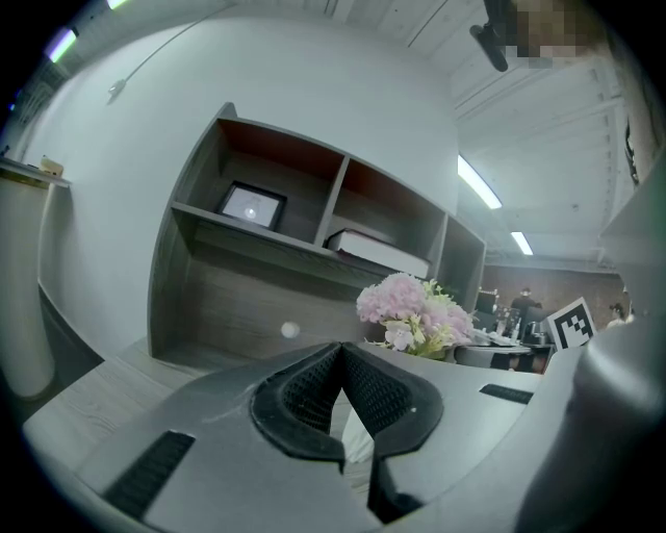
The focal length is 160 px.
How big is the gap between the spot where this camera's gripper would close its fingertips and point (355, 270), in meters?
0.33

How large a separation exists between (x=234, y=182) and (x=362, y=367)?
476 mm

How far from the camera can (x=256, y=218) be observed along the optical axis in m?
0.35

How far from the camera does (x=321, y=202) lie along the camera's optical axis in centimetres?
42.1

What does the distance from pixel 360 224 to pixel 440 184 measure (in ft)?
1.49

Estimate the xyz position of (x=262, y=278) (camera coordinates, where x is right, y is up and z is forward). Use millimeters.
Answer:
(-188, -31, 384)

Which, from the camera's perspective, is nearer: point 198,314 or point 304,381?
point 304,381

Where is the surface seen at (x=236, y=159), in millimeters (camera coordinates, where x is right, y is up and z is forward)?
(-275, 297, 346)

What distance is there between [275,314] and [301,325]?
0.255 feet

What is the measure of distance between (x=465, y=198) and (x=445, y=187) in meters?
2.29

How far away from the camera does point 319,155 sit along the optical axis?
0.31 meters

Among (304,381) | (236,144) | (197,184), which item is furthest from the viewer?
(236,144)

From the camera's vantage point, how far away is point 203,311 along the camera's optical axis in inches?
13.42

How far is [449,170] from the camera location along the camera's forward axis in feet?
1.89

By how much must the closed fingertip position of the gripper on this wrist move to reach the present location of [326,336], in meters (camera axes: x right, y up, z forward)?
(-0.036, -0.155, 0.331)

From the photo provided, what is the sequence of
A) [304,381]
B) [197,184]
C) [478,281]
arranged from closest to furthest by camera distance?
[304,381] → [197,184] → [478,281]

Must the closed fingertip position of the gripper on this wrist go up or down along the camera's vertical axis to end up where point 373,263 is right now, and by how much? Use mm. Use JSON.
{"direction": "up", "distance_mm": 58}

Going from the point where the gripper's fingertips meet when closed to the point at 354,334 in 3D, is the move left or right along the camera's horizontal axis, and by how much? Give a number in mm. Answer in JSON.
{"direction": "right", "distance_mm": 50}

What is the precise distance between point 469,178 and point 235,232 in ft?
7.45

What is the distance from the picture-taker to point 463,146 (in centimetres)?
128.9

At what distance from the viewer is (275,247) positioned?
0.38 meters

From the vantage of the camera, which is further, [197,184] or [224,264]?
[224,264]

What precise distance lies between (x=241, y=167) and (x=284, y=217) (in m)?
0.19

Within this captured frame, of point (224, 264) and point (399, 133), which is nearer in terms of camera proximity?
point (224, 264)

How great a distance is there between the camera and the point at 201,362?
0.28 metres

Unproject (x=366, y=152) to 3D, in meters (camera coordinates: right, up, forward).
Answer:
(0.104, 0.382, 0.455)

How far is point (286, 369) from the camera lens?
0.07 metres
